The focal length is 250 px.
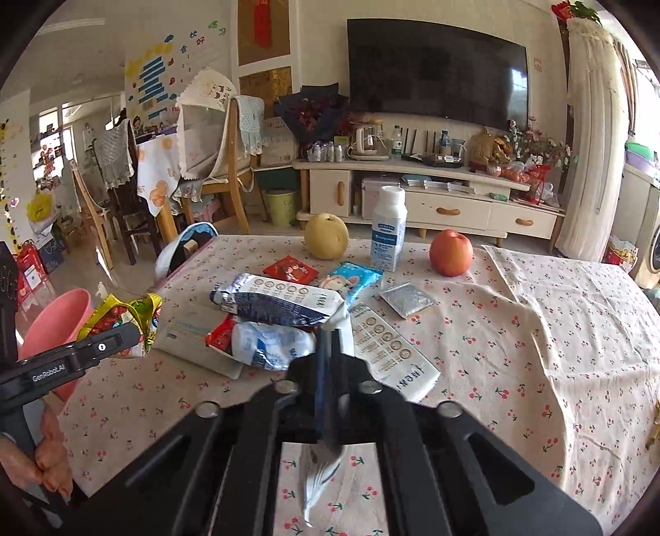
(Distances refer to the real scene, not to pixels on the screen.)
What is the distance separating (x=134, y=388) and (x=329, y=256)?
0.371 metres

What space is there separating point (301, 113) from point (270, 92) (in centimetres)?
42.1

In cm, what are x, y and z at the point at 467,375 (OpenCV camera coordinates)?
(15.1, 11.4, 23.8)

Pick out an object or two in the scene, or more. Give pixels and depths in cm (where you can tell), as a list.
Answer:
- silver sachet (406, 299): 34.0 cm
- desk (557, 313)
- light blue sachet (355, 280): 36.0 cm
- crumpled wrapper (272, 346): 24.2 cm
- blue-white pouch (285, 305): 26.4 cm
- red sachet (291, 268): 40.1 cm

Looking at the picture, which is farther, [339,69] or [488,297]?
[339,69]

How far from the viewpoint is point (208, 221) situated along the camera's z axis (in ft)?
5.794

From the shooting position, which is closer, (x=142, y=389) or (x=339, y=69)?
(x=142, y=389)

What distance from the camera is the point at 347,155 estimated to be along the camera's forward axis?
1.418m

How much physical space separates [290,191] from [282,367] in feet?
4.873

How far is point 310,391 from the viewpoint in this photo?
0.260 ft

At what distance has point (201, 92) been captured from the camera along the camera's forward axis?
94.5cm

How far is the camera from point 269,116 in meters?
1.495

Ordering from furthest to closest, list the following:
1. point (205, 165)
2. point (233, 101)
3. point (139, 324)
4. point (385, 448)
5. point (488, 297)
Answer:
1. point (205, 165)
2. point (233, 101)
3. point (488, 297)
4. point (139, 324)
5. point (385, 448)

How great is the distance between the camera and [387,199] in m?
0.361

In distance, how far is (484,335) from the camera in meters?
0.283

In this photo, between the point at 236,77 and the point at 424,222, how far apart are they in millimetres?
1689

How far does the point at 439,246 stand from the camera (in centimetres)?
38.8

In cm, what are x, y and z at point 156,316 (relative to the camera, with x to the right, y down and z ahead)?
(-13.3, 3.3, 15.8)
